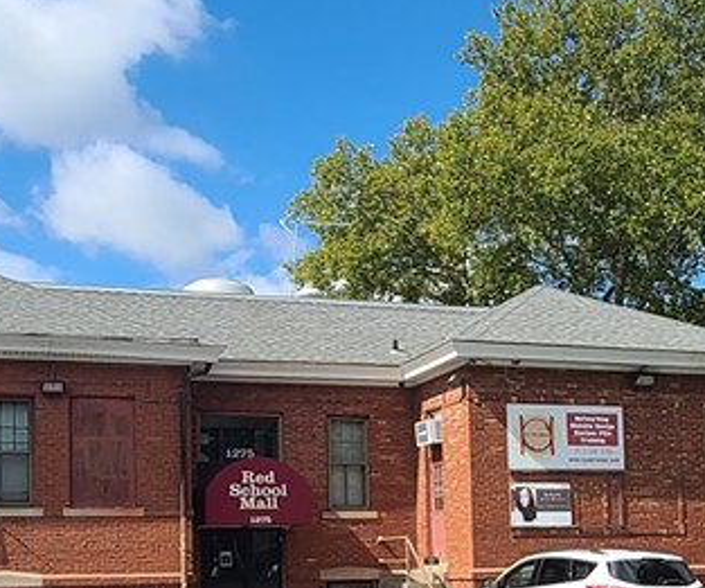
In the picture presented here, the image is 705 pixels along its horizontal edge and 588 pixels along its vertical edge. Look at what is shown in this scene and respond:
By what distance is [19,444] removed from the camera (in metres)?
22.9

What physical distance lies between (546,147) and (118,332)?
20.6 meters

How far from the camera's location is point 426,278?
154 feet

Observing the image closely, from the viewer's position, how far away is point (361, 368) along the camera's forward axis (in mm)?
26141

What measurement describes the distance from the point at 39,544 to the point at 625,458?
10.4 m

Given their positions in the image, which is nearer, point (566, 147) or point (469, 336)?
point (469, 336)

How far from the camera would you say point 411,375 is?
2620cm

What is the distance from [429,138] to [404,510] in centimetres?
2463

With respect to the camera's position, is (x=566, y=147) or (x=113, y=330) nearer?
(x=113, y=330)

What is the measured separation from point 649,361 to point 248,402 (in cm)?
731

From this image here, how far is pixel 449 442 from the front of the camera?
25.1 meters

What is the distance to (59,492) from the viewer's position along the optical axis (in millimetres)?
22810

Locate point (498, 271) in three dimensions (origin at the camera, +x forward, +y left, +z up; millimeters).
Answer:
(43315, -4504, 695)

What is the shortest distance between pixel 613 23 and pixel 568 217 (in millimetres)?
9069

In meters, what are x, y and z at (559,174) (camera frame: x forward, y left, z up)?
(40.72, -5.98, 3.46)

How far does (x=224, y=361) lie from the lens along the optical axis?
24950 mm

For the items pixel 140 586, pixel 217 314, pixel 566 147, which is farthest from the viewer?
pixel 566 147

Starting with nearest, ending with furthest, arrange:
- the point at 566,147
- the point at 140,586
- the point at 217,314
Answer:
the point at 140,586 → the point at 217,314 → the point at 566,147

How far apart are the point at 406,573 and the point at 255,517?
342 centimetres

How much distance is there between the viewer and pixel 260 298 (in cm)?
2991

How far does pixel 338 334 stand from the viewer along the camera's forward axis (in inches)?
1105

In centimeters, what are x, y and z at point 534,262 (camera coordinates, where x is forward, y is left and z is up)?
(4356, -564, 98)

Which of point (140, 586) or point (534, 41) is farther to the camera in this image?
point (534, 41)
